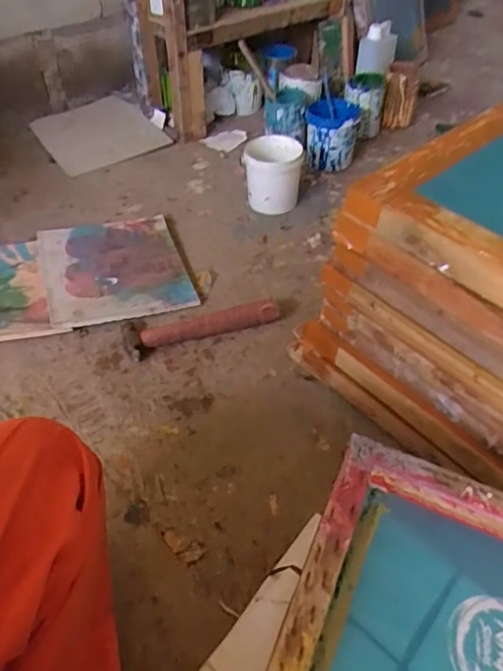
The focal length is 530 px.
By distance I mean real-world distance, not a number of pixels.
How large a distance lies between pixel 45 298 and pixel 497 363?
711 millimetres

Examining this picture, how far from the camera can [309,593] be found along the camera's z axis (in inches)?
17.49

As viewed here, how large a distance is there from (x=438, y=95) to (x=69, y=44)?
0.916m

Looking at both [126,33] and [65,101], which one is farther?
[65,101]

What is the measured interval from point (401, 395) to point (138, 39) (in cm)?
94.8

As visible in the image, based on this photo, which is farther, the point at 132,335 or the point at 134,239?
the point at 134,239

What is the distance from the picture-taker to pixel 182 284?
37.22 inches

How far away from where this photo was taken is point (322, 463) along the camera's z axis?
0.719m

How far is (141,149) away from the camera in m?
1.285

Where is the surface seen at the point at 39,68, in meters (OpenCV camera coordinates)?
(-0.485, -0.612, 1.211)

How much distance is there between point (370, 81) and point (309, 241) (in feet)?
1.398

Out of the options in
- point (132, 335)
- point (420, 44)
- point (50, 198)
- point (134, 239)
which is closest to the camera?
point (132, 335)

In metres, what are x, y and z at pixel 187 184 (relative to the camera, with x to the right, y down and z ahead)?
(-0.141, -0.331, 1.157)

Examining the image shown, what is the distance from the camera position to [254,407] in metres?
0.787

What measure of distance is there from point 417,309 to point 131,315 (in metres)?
0.482

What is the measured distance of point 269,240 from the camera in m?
1.036

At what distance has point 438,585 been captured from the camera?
48.8cm

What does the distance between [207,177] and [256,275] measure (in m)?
0.330

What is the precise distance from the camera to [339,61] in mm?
1325

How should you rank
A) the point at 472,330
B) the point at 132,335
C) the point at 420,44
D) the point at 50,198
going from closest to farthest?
the point at 472,330 → the point at 132,335 → the point at 50,198 → the point at 420,44

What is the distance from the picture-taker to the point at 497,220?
1.814ft

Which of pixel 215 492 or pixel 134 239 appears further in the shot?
pixel 134 239

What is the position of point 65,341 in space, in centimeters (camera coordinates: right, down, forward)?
(-30.4, 1.0, 86.7)
